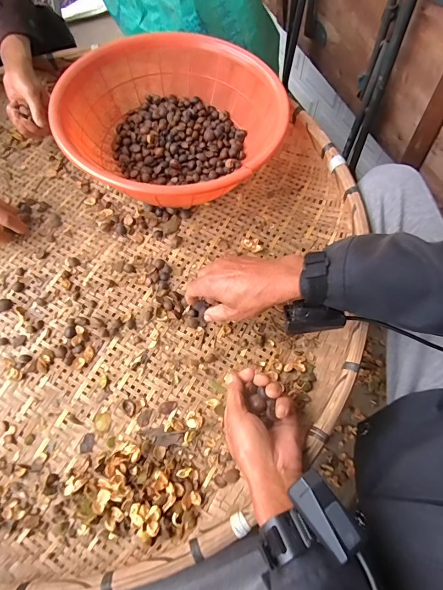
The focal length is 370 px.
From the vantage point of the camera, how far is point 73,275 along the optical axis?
0.577 meters

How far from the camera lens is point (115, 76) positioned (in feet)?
2.164

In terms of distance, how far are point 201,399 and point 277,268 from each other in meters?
0.209

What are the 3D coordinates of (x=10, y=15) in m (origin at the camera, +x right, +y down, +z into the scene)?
(-0.383, -0.508, 0.666)

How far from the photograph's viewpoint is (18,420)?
0.502m

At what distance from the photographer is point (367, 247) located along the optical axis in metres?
0.403

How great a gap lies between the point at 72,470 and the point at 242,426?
253 mm

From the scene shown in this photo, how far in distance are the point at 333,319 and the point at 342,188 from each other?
0.237 meters

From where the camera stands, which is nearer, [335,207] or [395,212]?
[395,212]

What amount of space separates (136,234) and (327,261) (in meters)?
0.327

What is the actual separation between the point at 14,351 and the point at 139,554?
32.1 centimetres

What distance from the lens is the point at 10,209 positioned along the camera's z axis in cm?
58.8

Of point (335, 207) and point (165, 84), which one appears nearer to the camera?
point (335, 207)

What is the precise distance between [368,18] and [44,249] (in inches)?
30.88

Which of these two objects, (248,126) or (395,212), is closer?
(395,212)

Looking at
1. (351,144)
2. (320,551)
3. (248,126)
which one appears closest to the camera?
(320,551)

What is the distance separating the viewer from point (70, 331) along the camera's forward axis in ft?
1.772

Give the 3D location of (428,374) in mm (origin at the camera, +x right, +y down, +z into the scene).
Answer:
(268, 103, 475)

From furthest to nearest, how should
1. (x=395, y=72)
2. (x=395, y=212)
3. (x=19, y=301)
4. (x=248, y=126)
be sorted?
1. (x=395, y=72)
2. (x=248, y=126)
3. (x=19, y=301)
4. (x=395, y=212)

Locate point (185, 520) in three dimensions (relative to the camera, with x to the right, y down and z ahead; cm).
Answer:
(-4.2, 26.9, 43.7)

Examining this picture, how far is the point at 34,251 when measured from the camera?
1.963ft

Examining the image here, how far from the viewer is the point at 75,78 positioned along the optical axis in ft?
1.898

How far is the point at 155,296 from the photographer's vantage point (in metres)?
0.556
